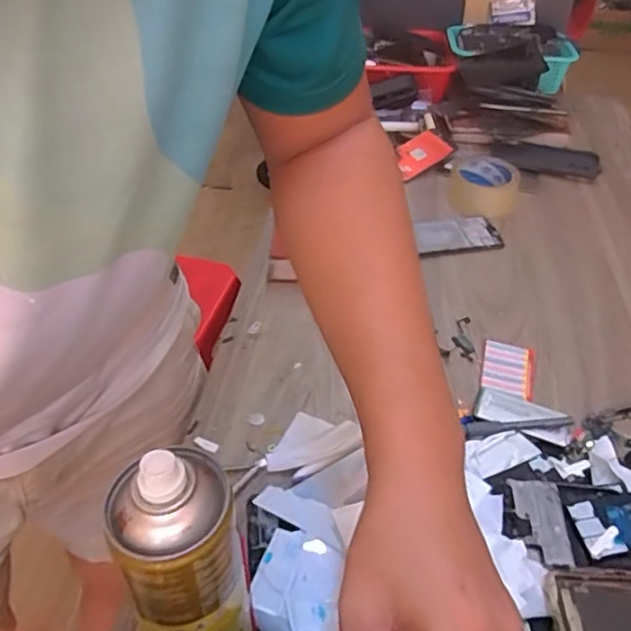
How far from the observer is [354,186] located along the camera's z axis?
0.392 m

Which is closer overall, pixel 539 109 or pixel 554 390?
pixel 554 390

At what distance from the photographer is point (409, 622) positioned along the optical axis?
0.289 meters

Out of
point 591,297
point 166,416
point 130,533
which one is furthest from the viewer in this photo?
point 591,297

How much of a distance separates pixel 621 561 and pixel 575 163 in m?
0.688

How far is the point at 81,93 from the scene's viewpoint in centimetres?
24.4

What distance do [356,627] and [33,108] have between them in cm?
26.5

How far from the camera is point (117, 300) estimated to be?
1.205 ft

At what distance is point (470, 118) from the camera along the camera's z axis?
103.0 centimetres

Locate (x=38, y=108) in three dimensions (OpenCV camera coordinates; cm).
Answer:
(-10.7, -8.0, 23.7)

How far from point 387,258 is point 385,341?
2.14 inches

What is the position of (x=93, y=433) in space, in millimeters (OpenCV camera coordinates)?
(-179, 93, 521)

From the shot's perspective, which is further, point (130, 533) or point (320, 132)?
point (320, 132)

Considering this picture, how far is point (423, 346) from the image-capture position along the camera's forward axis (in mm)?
374

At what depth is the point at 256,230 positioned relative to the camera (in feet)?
2.545

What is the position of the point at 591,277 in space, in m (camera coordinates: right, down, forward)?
(0.355, -0.050, 0.786)

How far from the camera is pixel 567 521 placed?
0.510m

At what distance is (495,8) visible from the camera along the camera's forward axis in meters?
1.145

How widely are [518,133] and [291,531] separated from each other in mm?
789

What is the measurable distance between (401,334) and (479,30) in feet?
3.301

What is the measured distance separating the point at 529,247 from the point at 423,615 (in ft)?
2.083

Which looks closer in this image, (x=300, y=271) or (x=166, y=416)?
(x=300, y=271)

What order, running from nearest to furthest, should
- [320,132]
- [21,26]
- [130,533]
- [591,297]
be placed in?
[21,26], [130,533], [320,132], [591,297]
